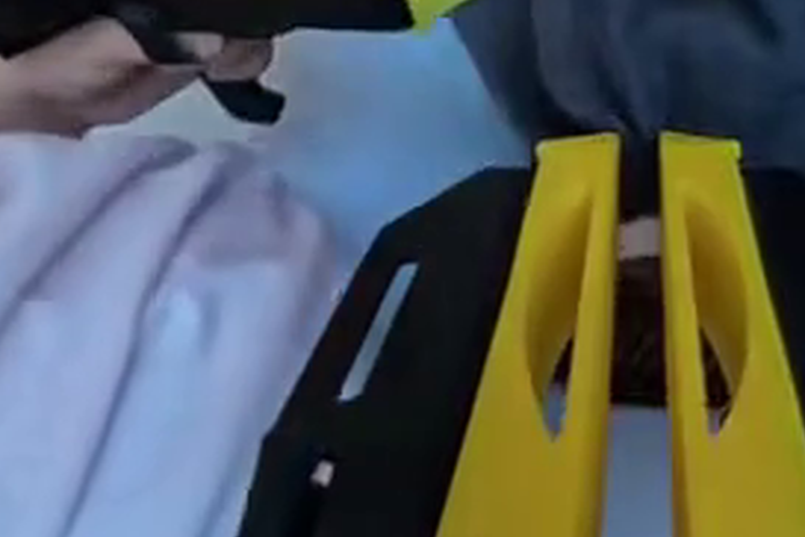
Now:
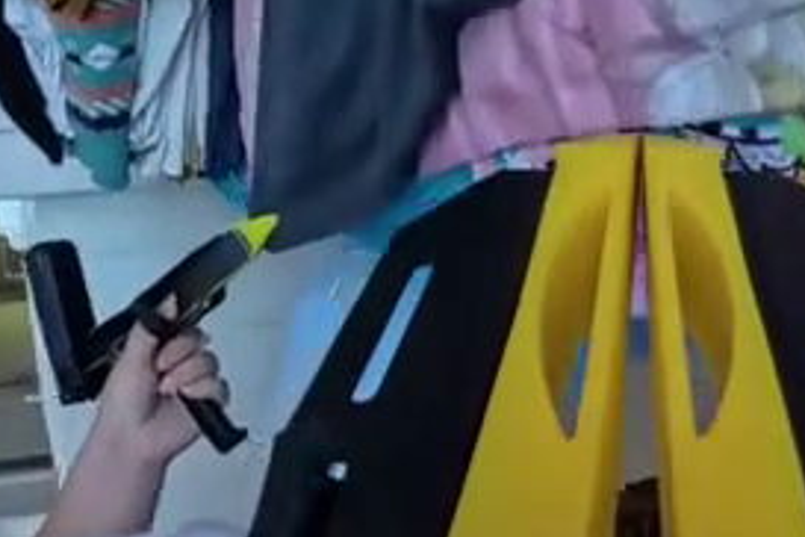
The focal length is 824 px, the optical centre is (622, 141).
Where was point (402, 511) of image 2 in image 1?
on the gripper
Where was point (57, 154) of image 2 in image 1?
out of view
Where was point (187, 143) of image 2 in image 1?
out of view
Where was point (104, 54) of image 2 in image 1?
out of view
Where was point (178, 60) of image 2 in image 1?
out of view
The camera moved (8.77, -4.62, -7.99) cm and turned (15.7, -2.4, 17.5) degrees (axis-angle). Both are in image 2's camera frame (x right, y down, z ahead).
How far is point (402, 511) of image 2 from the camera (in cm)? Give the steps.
Same point in image 1: it moves with the camera, so can't triangulate
Estimated depth: about 6.9 cm
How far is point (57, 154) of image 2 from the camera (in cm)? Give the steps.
Same point in image 1: out of view, so can't triangulate
Estimated depth: about 102.3 cm
